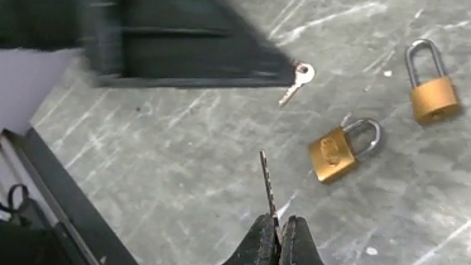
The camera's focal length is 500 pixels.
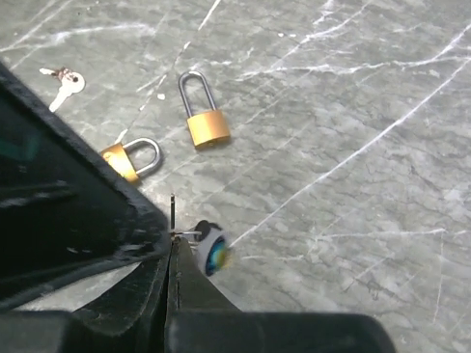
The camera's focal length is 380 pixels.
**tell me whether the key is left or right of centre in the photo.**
left

